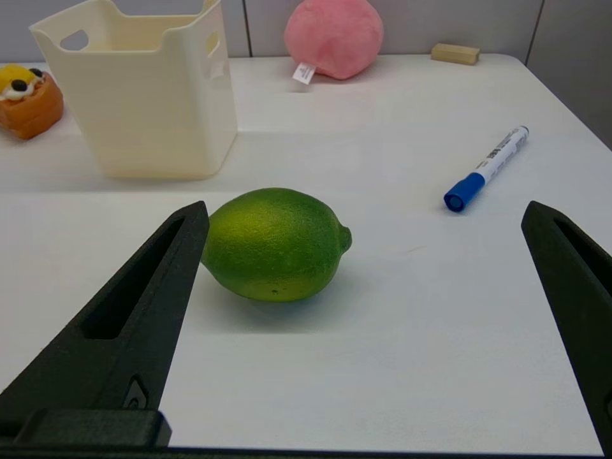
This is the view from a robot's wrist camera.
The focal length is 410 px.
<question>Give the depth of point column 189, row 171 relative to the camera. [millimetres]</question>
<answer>Depth: 356 mm.</answer>
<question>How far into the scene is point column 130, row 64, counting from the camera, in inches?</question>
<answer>11.5 in from the camera.</answer>
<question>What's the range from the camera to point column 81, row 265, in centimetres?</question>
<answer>About 28.6 cm from the camera.</answer>
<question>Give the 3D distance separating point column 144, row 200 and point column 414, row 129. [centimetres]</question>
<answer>My estimate is 26.2 cm.</answer>
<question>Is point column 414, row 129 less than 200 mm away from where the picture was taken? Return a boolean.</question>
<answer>false</answer>
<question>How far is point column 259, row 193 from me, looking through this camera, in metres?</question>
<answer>Roughly 0.235 m.</answer>
